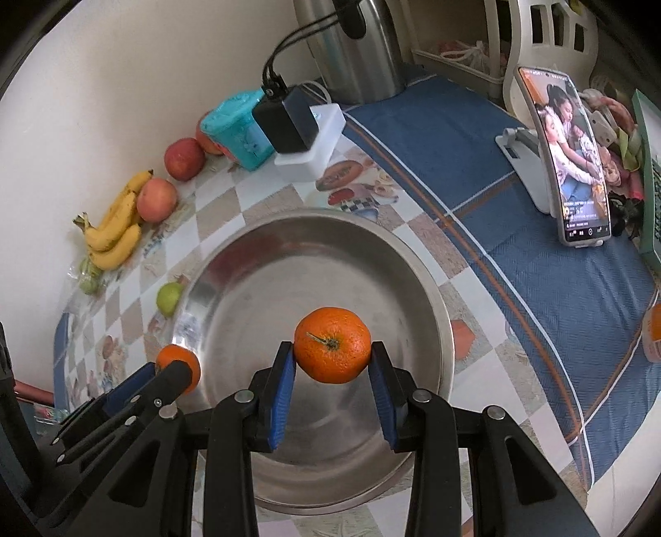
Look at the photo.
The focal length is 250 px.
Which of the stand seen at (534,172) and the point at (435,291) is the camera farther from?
the stand seen at (534,172)
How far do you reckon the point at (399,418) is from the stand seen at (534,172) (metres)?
approximately 0.259 m
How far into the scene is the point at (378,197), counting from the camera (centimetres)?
approximately 21.9 cm
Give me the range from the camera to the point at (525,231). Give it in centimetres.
approximately 16.4 cm
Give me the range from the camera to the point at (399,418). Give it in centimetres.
approximately 6.9 cm
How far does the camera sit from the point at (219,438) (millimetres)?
approximately 55 mm
